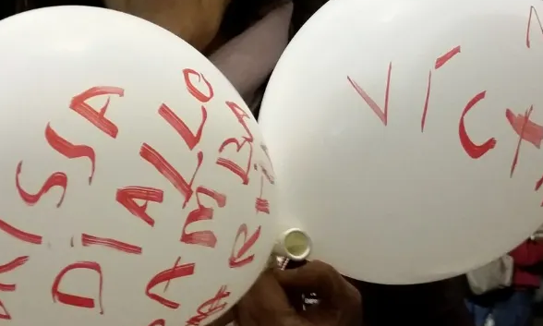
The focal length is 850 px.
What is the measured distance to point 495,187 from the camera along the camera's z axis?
104 centimetres

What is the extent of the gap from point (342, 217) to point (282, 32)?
32cm

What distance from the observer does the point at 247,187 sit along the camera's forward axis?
0.92 m

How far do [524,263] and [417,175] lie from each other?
4.22 meters

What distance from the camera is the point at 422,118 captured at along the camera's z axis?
99 centimetres

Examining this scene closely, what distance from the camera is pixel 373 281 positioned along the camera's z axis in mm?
1077

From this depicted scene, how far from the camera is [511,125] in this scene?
102 centimetres

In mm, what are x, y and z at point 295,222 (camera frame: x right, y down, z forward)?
(29, 72, 1043)

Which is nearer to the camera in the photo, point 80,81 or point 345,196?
point 80,81

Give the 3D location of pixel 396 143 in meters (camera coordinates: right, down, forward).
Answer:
(0.15, -0.02, 1.00)

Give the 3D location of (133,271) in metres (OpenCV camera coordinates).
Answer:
(-0.14, 0.11, 0.89)

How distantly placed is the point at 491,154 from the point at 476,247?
5.1 inches

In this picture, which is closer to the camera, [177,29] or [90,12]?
[90,12]

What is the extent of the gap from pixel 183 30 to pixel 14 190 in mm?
409

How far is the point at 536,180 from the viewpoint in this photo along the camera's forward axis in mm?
1075

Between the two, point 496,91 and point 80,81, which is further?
point 496,91

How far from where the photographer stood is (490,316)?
539cm

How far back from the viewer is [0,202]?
836 mm

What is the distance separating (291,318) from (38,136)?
1.12ft

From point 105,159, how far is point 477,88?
45cm

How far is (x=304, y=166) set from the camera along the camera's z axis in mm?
1024
